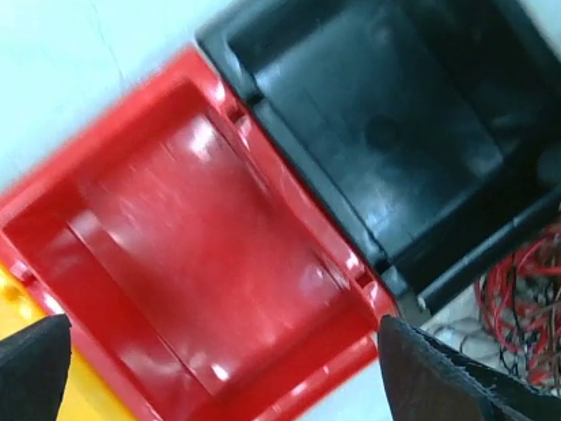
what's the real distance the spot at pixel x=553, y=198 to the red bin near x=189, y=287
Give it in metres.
Close to 0.192 m.
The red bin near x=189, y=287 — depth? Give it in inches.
11.8 in or so.
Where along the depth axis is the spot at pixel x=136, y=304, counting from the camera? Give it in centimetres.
It's roughly 29.6 cm from the lens.
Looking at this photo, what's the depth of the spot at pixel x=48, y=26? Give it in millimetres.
Around 283 mm.
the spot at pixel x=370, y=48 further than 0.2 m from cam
yep
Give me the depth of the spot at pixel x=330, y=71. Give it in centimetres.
I'd estimate 29.9 cm.
